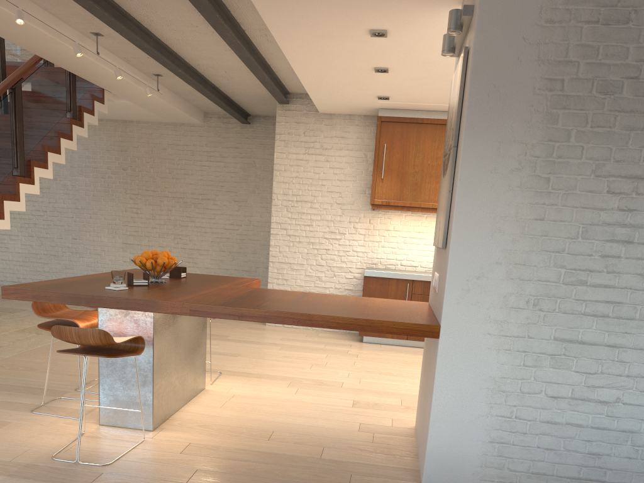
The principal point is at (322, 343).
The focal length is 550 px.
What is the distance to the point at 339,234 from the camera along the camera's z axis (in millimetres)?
7257

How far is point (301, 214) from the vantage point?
23.9ft

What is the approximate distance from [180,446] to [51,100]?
489cm

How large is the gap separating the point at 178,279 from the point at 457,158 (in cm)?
228

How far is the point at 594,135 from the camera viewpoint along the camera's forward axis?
2.61 meters

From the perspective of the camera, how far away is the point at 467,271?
2.81 m

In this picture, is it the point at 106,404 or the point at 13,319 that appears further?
the point at 13,319

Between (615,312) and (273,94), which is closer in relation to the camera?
(615,312)

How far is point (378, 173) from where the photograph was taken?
6637 millimetres

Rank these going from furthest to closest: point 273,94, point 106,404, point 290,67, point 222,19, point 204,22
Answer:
1. point 273,94
2. point 290,67
3. point 204,22
4. point 222,19
5. point 106,404

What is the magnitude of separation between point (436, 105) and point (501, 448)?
4.57 m

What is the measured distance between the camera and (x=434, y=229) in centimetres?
709

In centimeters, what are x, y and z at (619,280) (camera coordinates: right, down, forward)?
(148, -31, 272)

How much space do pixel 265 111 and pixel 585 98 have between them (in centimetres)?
651

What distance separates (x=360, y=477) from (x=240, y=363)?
103 inches

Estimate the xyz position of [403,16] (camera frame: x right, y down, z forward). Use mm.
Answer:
(550, -2213, 3702)

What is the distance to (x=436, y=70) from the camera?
486cm

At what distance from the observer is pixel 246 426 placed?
12.4ft

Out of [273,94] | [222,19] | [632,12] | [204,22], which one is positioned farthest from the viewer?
[273,94]

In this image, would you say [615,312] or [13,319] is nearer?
[615,312]

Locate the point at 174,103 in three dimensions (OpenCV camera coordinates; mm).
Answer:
(-2030, -3306, 7545)

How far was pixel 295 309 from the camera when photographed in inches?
121

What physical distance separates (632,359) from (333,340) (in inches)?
173
